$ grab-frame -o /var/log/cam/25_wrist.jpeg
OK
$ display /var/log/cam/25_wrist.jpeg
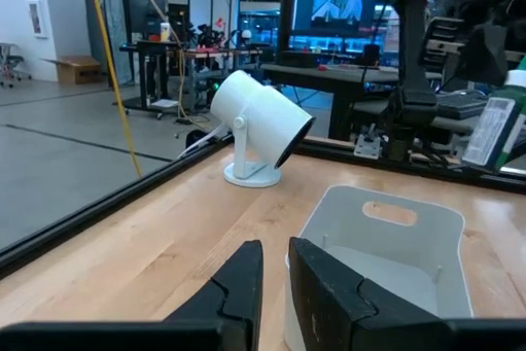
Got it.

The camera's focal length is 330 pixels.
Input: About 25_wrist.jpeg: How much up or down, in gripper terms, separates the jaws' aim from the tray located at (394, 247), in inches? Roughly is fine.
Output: 6 down
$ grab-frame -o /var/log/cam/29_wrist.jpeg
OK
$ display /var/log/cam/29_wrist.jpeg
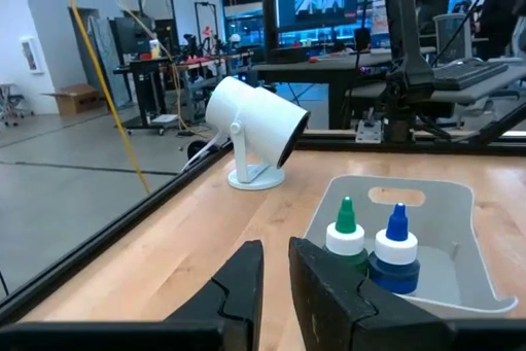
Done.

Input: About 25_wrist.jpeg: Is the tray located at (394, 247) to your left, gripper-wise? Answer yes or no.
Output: No.
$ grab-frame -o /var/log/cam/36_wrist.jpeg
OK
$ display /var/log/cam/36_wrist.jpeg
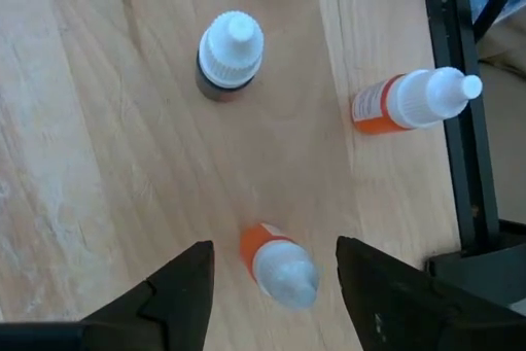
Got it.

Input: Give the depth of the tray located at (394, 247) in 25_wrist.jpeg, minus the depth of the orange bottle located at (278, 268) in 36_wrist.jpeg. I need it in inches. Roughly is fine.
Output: 12
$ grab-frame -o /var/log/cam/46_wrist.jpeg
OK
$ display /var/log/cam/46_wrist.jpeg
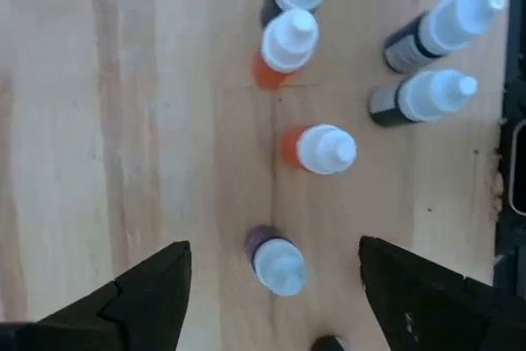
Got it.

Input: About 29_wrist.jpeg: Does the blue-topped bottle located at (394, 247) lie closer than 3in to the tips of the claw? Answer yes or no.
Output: No.
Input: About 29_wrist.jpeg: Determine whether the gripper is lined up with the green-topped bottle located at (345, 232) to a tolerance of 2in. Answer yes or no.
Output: No.
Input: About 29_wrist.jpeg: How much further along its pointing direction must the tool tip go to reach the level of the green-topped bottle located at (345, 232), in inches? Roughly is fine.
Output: 5
